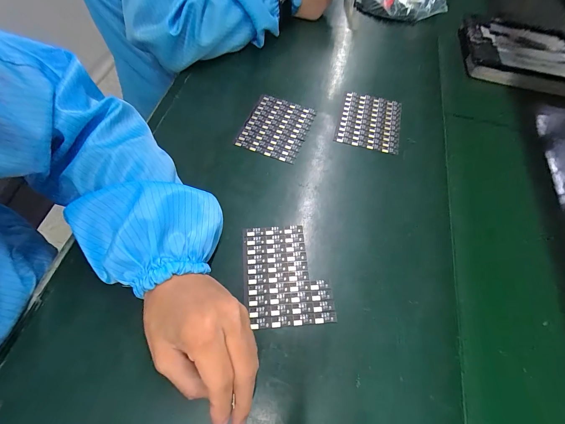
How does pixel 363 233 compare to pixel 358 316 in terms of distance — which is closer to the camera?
pixel 358 316

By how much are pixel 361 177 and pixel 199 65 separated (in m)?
0.384

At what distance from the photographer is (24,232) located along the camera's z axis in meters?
0.294

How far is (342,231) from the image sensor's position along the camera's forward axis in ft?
0.978

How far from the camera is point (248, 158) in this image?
33.9 centimetres

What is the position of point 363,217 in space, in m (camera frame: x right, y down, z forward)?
(0.091, 0.006, 0.307)

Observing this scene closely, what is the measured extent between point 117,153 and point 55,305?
0.502 ft

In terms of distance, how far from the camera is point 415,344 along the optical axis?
24.8cm

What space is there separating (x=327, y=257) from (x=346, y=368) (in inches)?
3.98

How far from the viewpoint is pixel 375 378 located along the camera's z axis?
231mm

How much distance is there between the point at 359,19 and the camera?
1.821 feet

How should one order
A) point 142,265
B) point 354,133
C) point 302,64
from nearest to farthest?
1. point 142,265
2. point 354,133
3. point 302,64

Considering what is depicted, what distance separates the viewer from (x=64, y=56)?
0.266 metres

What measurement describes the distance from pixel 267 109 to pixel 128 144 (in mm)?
188

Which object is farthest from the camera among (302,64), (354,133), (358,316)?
(302,64)

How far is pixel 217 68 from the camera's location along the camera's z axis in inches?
19.84

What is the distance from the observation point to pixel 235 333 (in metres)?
0.193

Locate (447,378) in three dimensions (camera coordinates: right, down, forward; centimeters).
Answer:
(14.3, 14.4, 23.7)

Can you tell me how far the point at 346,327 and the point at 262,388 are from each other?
8.9 centimetres

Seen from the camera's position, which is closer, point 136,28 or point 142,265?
point 142,265

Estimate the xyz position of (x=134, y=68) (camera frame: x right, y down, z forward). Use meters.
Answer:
(-0.314, -0.304, 0.581)

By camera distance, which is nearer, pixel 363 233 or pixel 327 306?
pixel 327 306

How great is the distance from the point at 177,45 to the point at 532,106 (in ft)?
1.968
